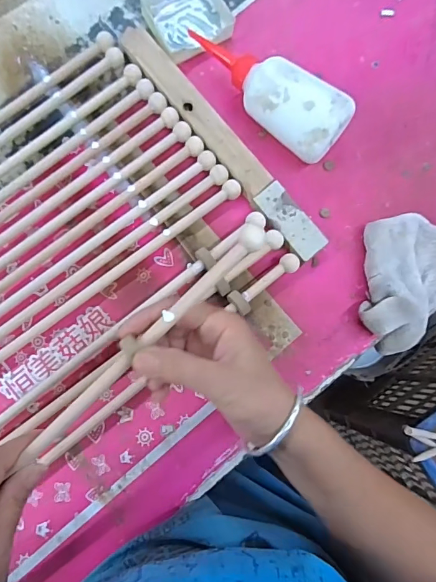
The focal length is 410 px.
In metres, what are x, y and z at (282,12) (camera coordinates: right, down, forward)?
(0.066, -0.293, 0.474)

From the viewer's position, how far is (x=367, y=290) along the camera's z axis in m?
0.418

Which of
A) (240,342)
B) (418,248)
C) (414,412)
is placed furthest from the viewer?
(414,412)

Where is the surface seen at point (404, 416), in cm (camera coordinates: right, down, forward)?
(33.1, 22.7, 74.3)

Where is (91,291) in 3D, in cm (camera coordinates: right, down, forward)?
(-12.7, 0.2, 40.0)

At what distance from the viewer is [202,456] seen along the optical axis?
0.383m

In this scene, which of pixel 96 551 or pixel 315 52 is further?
pixel 315 52

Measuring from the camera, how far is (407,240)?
0.416 m

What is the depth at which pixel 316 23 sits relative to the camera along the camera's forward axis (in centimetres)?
47.4

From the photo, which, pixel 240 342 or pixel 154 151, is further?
pixel 154 151

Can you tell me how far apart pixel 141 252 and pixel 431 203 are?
0.304 metres

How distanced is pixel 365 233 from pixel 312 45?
8.25 inches

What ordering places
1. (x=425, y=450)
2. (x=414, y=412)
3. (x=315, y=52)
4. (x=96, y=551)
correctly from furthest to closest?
(x=414, y=412)
(x=425, y=450)
(x=315, y=52)
(x=96, y=551)

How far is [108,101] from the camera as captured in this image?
432mm

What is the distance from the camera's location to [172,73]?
42.9 cm

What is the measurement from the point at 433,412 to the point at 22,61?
0.749m

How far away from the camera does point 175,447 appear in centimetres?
38.4

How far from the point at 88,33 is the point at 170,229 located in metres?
0.233

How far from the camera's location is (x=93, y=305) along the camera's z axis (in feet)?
1.308

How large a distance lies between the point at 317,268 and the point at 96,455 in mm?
289

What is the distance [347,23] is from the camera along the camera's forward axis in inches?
18.79

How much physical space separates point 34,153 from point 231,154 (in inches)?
7.94
